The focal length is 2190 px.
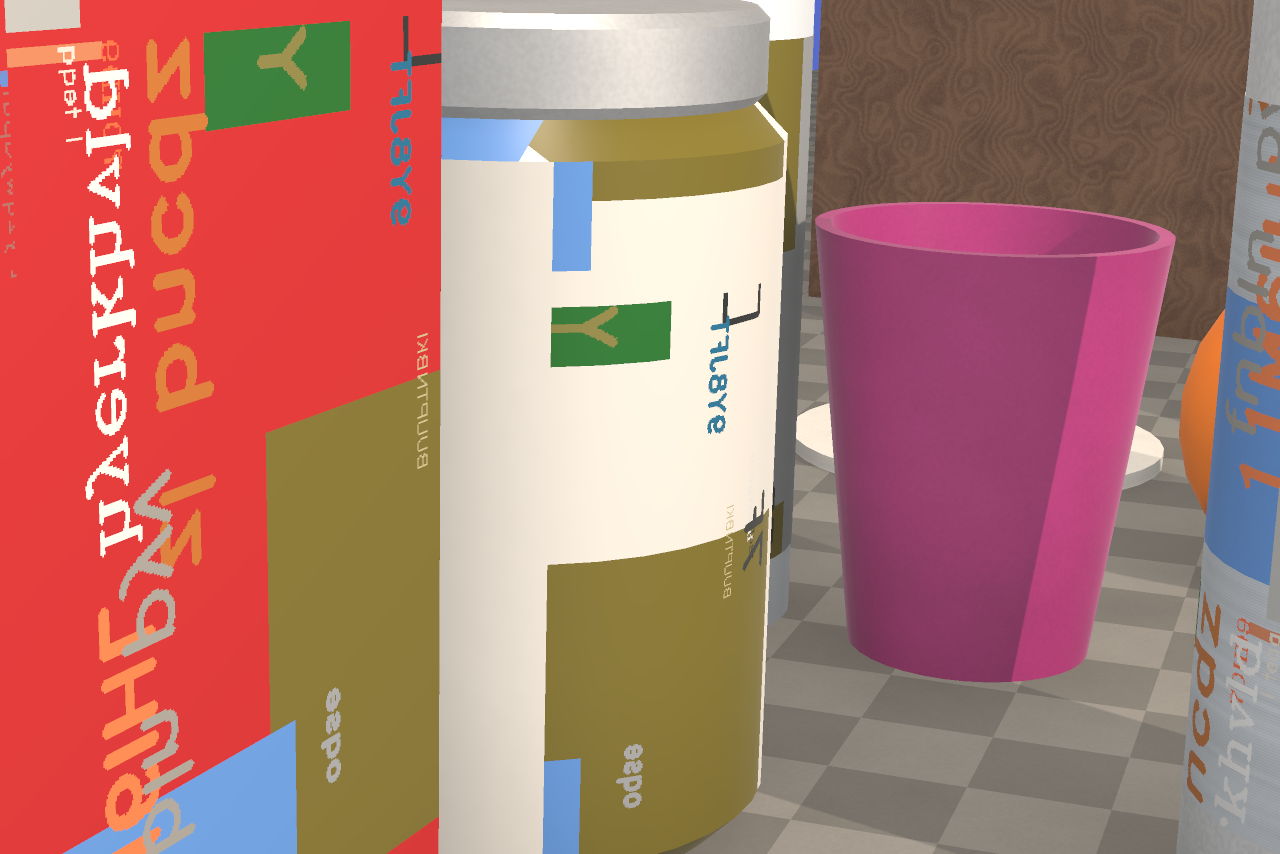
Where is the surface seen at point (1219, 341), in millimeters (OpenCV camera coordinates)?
(128, -19, 486)

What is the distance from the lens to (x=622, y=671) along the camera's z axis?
328mm

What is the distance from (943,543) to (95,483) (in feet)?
0.768

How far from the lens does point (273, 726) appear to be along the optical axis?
0.256m

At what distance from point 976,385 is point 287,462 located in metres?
0.191

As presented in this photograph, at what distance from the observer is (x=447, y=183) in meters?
0.306

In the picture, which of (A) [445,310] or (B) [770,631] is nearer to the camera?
(A) [445,310]

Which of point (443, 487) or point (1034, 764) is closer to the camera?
point (443, 487)

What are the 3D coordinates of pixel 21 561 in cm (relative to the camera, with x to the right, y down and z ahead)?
(-6.0, 1.3, 21.2)

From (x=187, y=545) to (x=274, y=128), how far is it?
0.153 ft

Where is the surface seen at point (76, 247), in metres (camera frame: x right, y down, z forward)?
(-0.055, -0.017, 0.213)

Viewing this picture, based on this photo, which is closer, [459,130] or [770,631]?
[459,130]

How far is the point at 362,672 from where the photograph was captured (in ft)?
0.894

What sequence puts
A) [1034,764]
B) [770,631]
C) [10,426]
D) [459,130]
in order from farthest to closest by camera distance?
[770,631]
[1034,764]
[459,130]
[10,426]

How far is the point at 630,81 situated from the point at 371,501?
0.078 meters

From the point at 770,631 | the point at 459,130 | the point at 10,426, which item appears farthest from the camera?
the point at 770,631

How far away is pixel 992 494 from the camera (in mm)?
419

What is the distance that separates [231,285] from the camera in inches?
9.33

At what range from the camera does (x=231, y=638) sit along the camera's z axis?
246mm

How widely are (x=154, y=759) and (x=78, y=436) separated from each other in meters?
0.039

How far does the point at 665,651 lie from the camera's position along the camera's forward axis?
33.1 cm

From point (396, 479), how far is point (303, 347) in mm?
29

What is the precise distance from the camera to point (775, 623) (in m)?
0.465
